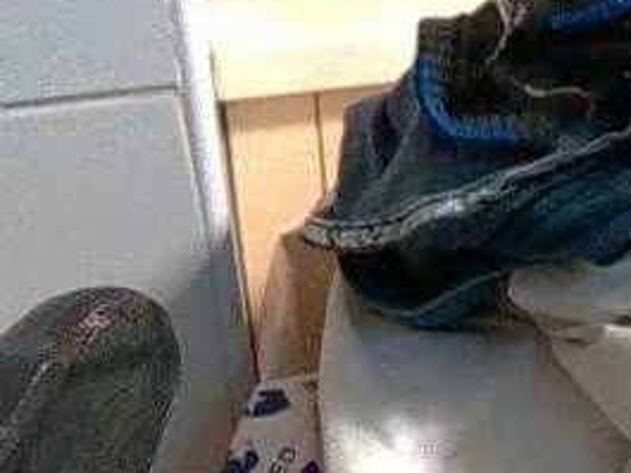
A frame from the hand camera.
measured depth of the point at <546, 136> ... 11.1 in
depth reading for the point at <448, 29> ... 11.3 in
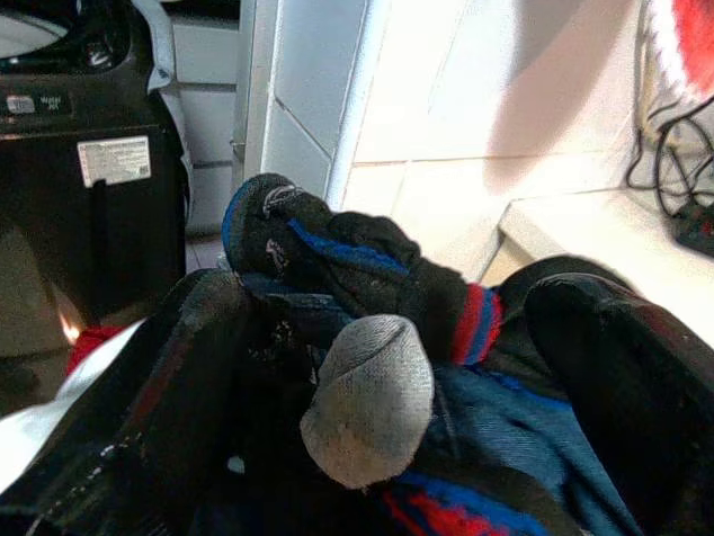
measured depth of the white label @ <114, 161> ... 18.4 in
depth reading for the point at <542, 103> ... 15.8 in
